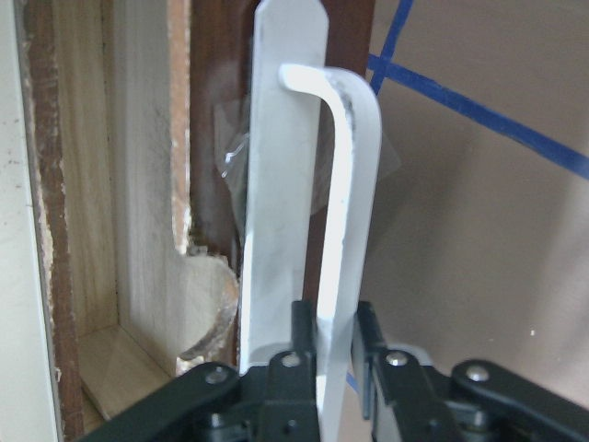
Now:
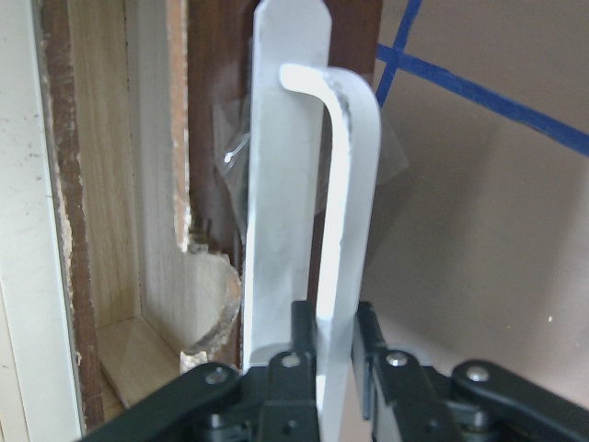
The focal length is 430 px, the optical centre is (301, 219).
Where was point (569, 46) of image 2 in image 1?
[554, 62]
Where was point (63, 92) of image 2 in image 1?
[46, 96]
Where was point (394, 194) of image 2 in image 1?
[379, 202]
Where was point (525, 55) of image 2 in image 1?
[512, 69]
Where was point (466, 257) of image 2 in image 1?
[451, 265]
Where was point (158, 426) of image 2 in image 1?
on the gripper
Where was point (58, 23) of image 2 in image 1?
[42, 24]
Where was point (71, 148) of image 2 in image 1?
[53, 155]
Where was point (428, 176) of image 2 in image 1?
[414, 185]
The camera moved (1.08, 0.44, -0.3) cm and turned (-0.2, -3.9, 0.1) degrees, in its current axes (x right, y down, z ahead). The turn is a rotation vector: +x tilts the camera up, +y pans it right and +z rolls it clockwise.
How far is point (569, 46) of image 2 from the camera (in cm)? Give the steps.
In image 1: (554, 62)
Lens distortion: small
Without the rotation = (554, 62) rotated by (0.2, 3.9, -0.1) degrees = (595, 53)
Shift in x = 595 - 569 = 26 px
Pixels from centre = 595 - 301 = 294 px
Depth = (focal length · move right - pixels from centre · move ahead) / shift = (430 · 1.08 - 294 · (-0.3)) / 26 = (464.4 - (-88.2)) / 26 = 552.6 / 26 = 21.3 cm
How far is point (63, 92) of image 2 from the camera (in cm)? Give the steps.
In image 1: (46, 96)
Lens distortion: small
Without the rotation = (46, 96) rotated by (0.2, 3.9, -0.1) degrees = (84, 99)
Shift in x = 84 - 63 = 21 px
Pixels from centre = 84 - 301 = -217 px
Depth = (focal length · move right - pixels from centre · move ahead) / shift = (430 · 1.08 - (-217) · (-0.3)) / 21 = (464.4 - 65.1) / 21 = 399.3 / 21 = 19.0 cm
